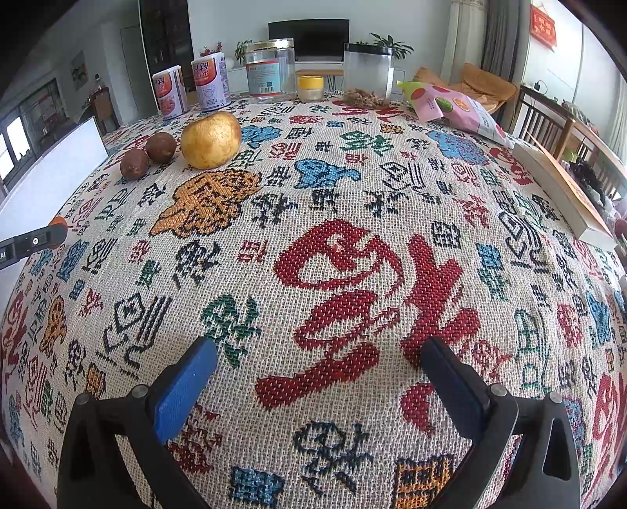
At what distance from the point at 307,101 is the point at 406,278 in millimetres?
370

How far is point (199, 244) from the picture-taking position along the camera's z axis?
151mm

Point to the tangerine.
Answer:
(58, 221)

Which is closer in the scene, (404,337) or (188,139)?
(404,337)

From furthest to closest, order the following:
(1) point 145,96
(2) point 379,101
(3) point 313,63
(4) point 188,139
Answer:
(1) point 145,96
(3) point 313,63
(2) point 379,101
(4) point 188,139

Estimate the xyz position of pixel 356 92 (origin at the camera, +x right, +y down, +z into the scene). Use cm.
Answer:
(6.4, -29.1, 31.4)

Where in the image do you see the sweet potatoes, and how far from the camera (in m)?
(160, 148), 0.208 m

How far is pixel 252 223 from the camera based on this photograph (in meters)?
0.160

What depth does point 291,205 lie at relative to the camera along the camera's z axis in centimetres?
16.4

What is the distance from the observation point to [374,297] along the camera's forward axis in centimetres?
12.6

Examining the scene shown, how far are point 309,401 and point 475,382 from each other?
68 mm

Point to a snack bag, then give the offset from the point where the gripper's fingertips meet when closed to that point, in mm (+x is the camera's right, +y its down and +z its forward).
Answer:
(454, 107), offset (208, -283, 132)

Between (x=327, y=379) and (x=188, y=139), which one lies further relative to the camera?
(x=188, y=139)

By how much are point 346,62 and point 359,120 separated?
13.1cm

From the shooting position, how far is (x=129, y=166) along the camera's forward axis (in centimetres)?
19.1

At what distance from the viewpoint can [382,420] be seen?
0.088 meters

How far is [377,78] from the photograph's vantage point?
28.4 centimetres

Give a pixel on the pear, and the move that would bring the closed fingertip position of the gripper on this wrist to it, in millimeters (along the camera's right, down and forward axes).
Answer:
(210, 140), offset (-97, -153, 50)

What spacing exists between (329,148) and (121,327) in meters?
0.236

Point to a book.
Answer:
(564, 192)

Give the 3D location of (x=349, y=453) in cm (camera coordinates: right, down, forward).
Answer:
(1.4, 7.8, 8.0)

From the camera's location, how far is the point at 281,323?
4.60 inches
